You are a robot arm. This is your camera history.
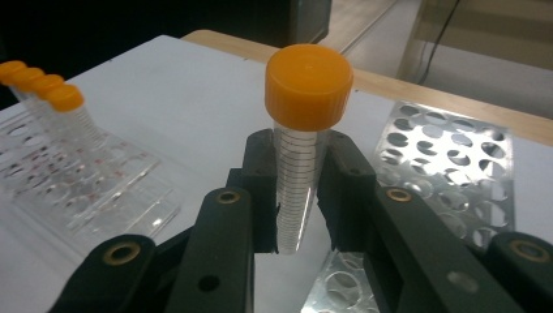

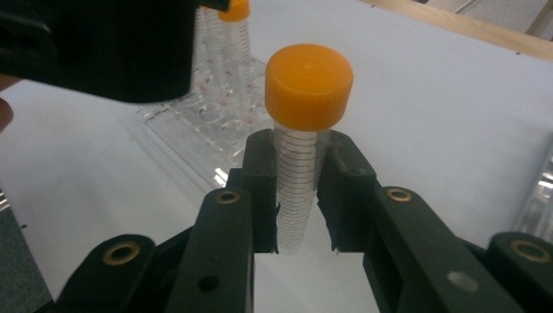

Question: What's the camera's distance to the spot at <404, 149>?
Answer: In camera coordinates, the spot at <404, 149> has a depth of 10.0 inches.

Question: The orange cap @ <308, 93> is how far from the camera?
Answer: In this image, the depth of the orange cap @ <308, 93> is roughly 2.1 inches.

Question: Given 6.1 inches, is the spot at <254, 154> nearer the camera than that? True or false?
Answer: true

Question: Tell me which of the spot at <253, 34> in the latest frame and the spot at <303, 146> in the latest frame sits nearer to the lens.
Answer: Comparing the spot at <253, 34> in the latest frame and the spot at <303, 146> in the latest frame, the smaller distance from the camera belongs to the spot at <303, 146> in the latest frame.

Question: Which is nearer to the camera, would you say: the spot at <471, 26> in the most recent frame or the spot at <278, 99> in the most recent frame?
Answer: Between the spot at <471, 26> in the most recent frame and the spot at <278, 99> in the most recent frame, the one that comes first in depth is the spot at <278, 99> in the most recent frame.

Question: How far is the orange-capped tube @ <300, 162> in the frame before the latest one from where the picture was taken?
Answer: The z-distance from the camera to the orange-capped tube @ <300, 162> in the frame before the latest one is 2.9 inches.

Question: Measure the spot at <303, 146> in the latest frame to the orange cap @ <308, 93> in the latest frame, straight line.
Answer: Measured point to point, the spot at <303, 146> in the latest frame and the orange cap @ <308, 93> in the latest frame are 0.7 inches apart.

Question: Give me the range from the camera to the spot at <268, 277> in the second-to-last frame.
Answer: The camera is separated from the spot at <268, 277> in the second-to-last frame by 9.1 inches.

